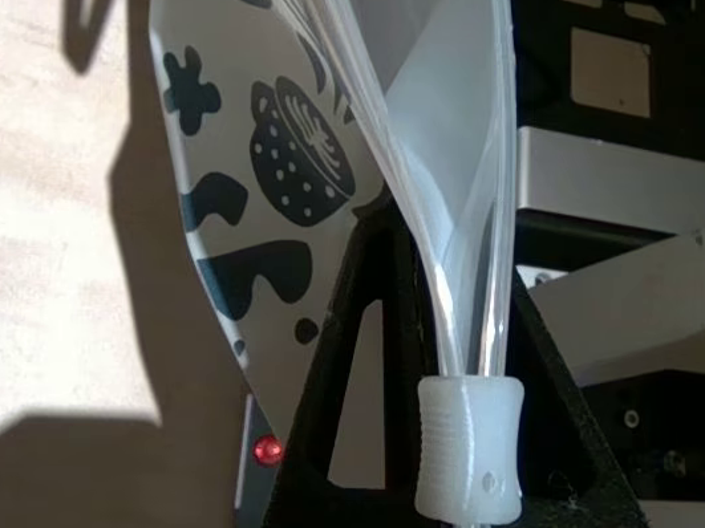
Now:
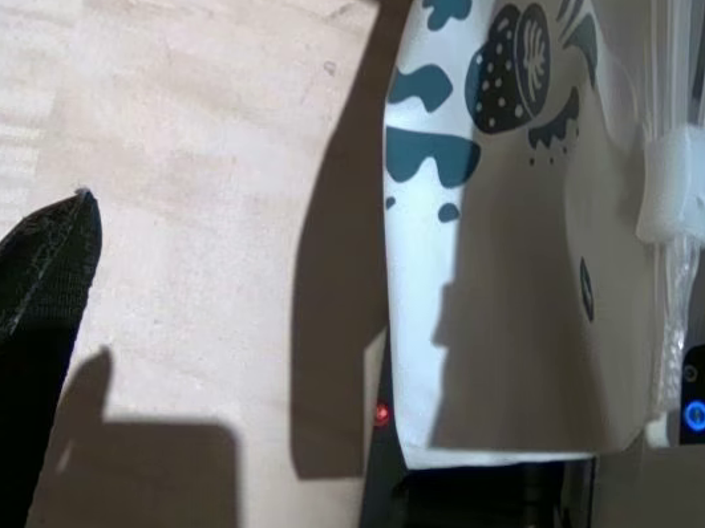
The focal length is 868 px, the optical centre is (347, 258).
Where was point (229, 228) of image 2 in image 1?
[60, 323]
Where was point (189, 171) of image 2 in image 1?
[13, 261]
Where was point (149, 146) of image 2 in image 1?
out of view
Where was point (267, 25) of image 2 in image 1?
[100, 93]
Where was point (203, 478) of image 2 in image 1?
out of view
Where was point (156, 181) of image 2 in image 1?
out of view
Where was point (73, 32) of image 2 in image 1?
out of view
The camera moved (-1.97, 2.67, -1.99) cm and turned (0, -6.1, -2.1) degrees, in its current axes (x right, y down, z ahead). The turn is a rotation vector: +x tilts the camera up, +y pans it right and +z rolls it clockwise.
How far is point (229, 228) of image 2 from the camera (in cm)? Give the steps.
Same point in image 1: (60, 323)
Lens distortion: small
With the camera's turn undone = (60, 323) rotated by (0, 6.1, 2.1) degrees = (157, 313)
Shift in y = 313 - 228 = 85 px
Pixels from centre = 313 - 258 = 55 px
Depth = (focal length * move down - pixels from centre * move ahead) / shift = (868 * 2.67 - 55 * (-1.99)) / 85 = (2317.56 - (-109.45)) / 85 = 2427.01 / 85 = 28.6 cm
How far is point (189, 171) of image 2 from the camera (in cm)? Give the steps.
Same point in image 1: (13, 261)
Lens distortion: small
With the camera's turn undone = (13, 261) rotated by (0, 6.1, 2.1) degrees = (115, 251)
Shift in y = 251 - 171 = 80 px
Pixels from centre = 251 - 258 = -7 px
Depth = (focal length * move down - pixels from centre * move ahead) / shift = (868 * 2.67 - (-7) * (-1.99)) / 80 = (2317.56 - 13.93) / 80 = 2303.63 / 80 = 28.8 cm
